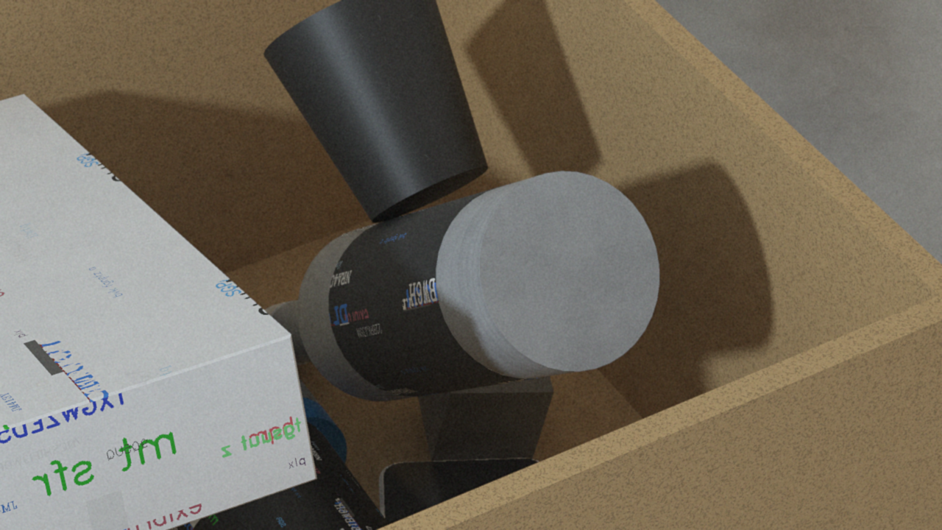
**Guess how far the bottle near <478, 291> is from the lens.**
1.12 m.

**Please give distance of the bottle near <478, 291> from point <325, 307>.**
0.15 m.

**What's the range from the camera to point <372, 329>?**
1.21 m.

**Could you tell me how far apart point <311, 173> and the cup near <383, 101> really are?**
0.24 m.

**The cup near <383, 101> — depth?**
1.21 m.

